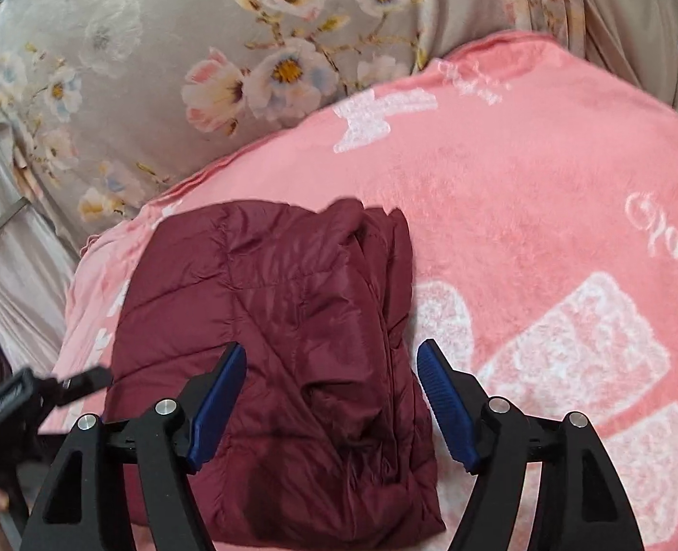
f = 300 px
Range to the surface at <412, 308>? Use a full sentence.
The surface at <412, 308> sits 0.205 m from the camera.
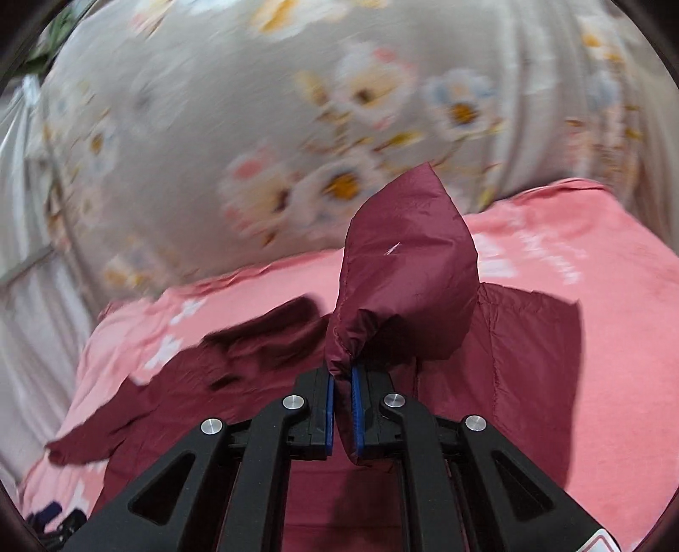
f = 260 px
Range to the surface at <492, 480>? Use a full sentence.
The surface at <492, 480> sits 0.040 m from the camera.
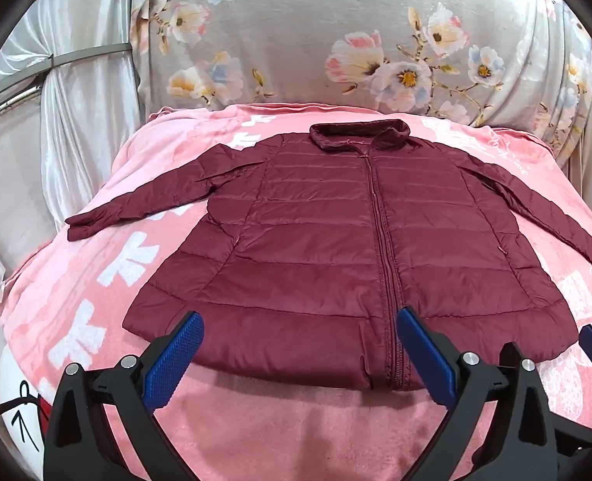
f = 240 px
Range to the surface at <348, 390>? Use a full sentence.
The surface at <348, 390> sits 0.151 m from the camera.
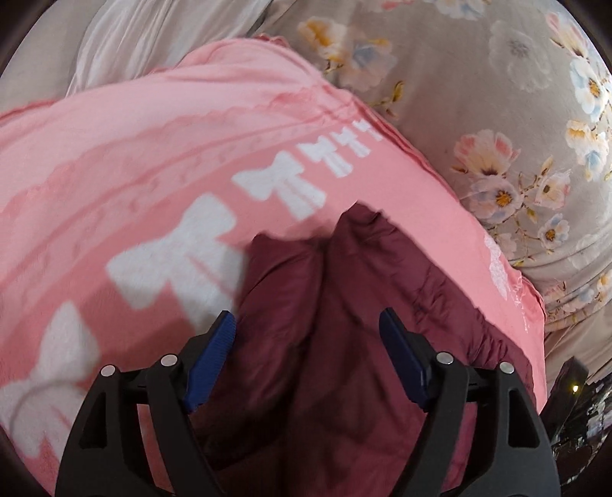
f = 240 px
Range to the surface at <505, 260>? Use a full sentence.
The surface at <505, 260> sits 0.638 m from the camera.
